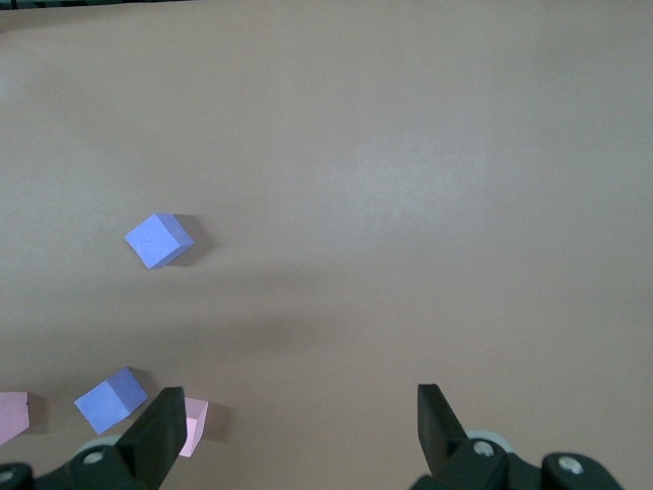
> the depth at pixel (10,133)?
61.2 centimetres
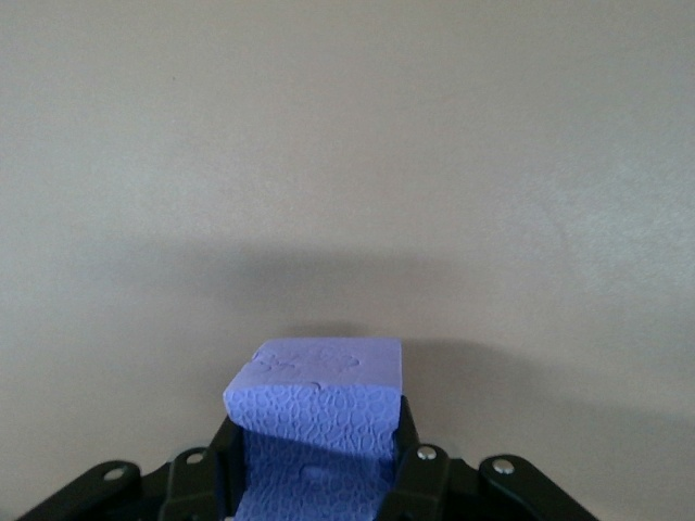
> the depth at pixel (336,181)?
23.9 centimetres
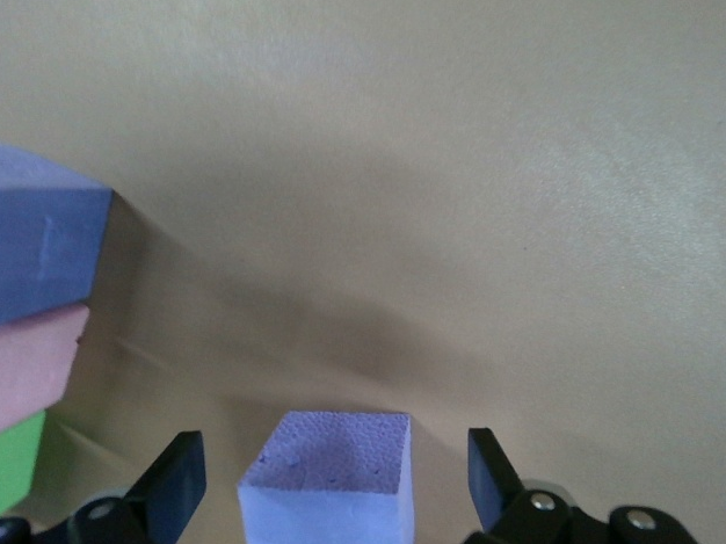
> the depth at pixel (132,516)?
10.2 centimetres
